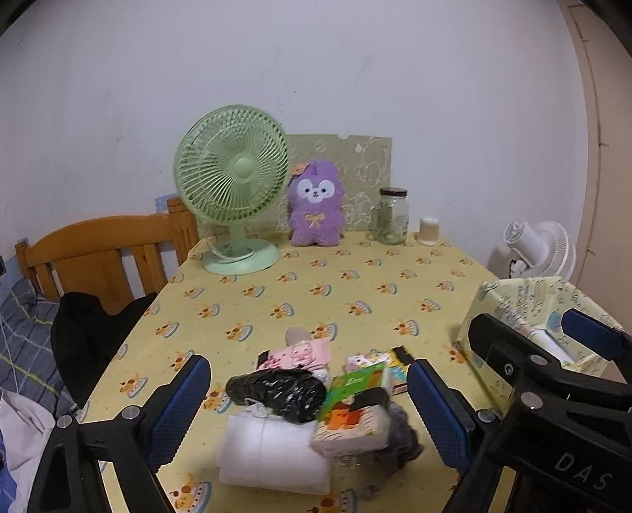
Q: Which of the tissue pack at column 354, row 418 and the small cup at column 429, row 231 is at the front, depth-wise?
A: tissue pack
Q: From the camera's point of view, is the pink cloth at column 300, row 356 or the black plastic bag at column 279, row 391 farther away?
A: pink cloth
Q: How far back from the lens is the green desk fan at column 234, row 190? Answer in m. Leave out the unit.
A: 0.416
